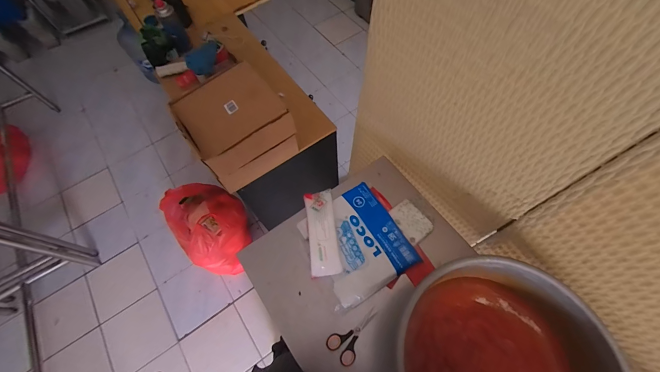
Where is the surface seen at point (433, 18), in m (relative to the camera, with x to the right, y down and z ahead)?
(0.184, -0.298, 0.509)

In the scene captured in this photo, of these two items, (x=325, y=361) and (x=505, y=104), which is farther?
(x=325, y=361)

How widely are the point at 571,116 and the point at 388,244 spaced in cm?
43.4

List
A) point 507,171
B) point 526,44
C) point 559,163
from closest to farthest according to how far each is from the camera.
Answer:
point 526,44, point 559,163, point 507,171

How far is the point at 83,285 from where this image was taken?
4.752 ft

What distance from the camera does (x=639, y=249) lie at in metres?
0.430

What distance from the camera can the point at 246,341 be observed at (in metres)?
1.342

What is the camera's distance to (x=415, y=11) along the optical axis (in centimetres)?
53.5

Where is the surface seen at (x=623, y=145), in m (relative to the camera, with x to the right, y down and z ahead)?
(0.400, -0.055, 0.389)

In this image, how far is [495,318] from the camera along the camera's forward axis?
594 millimetres

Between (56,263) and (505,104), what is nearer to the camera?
(505,104)

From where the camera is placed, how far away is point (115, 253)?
1555 millimetres

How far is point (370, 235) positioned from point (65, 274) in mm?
1565

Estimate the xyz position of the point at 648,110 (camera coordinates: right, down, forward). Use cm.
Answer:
(38.8, -9.2, 34.8)

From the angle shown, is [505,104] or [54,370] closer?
[505,104]

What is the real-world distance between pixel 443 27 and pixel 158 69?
37.81 inches

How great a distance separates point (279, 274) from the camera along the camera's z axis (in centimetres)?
70.8

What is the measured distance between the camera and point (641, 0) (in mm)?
302

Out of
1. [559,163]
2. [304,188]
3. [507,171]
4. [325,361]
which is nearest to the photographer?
[559,163]

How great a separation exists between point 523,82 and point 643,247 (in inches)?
11.84

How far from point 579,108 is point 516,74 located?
0.323 feet

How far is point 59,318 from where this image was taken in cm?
138.0

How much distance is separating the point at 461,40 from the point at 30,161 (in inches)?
90.30
